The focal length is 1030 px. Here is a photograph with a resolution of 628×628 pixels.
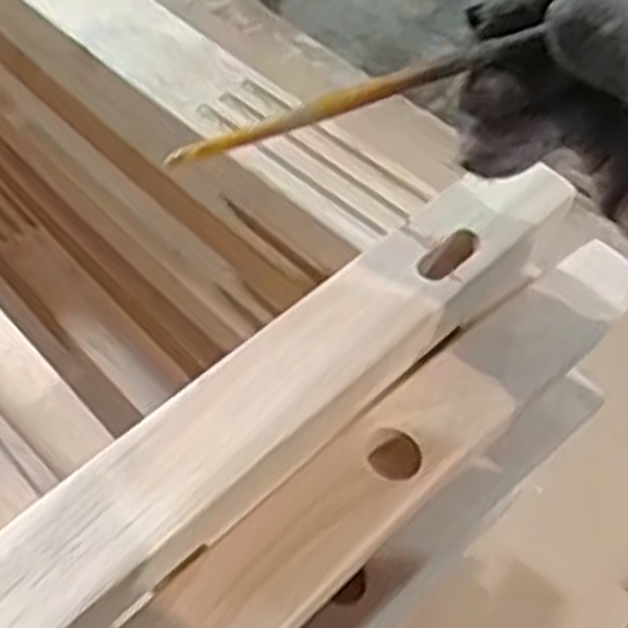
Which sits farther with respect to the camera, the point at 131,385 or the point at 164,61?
the point at 131,385

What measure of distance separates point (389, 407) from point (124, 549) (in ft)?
0.373

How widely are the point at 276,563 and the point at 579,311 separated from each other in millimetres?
163

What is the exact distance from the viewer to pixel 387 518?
0.323m

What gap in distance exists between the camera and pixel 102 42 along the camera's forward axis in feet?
1.322

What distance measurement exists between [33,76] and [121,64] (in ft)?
0.356

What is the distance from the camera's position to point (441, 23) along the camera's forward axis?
7.710 feet

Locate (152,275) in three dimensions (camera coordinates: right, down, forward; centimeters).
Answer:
(-8.0, -1.9, 50.5)

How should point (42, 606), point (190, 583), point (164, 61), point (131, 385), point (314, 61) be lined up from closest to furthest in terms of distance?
1. point (42, 606)
2. point (190, 583)
3. point (164, 61)
4. point (131, 385)
5. point (314, 61)

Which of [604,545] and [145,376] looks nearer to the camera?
[145,376]

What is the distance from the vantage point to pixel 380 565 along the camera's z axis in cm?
38.1

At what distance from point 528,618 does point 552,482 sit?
0.292 feet

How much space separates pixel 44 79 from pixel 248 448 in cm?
26.2

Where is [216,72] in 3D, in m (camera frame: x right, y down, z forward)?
(-0.038, -0.095, 0.399)

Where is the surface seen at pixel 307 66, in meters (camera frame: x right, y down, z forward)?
(-0.006, -0.255, 1.051)

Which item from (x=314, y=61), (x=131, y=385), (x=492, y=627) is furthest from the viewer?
(x=314, y=61)

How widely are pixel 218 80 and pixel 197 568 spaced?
18.8 centimetres

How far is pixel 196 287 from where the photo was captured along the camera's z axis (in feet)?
1.591

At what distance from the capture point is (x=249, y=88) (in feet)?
1.305

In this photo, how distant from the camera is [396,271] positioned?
340 mm

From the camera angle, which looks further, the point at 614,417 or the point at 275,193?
the point at 614,417

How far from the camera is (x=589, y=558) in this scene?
0.728 metres

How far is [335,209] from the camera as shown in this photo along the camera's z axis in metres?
0.362
